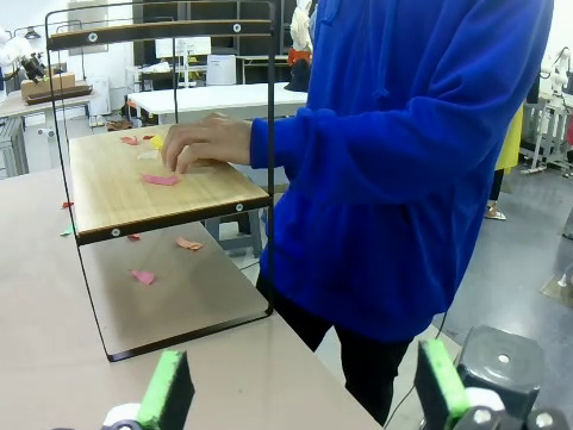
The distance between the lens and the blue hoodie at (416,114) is 41 cm.
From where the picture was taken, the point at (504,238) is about 252 cm away.
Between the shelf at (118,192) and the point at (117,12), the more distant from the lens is the point at (117,12).
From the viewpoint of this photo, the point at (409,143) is 41 cm away.
